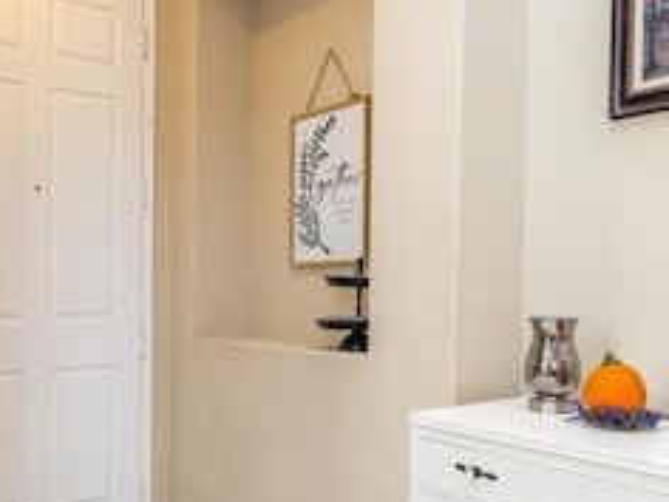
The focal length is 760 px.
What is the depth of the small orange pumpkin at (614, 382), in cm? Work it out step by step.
Edges: (581, 387), (647, 387)
True size ≈ 15.6 cm
Size in the image = 647 - 581 = 66 px
Distance from the camera = focal length * true size / size in the image = 760 * 15.6 / 66 = 179.6 cm
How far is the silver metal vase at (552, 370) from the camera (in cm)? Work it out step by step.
Edges: (552, 315), (552, 412)
True size ≈ 24.9 cm
Size in the image = 412 - 315 = 97 px
Distance from the camera = focal length * true size / size in the image = 760 * 24.9 / 97 = 195.1 cm
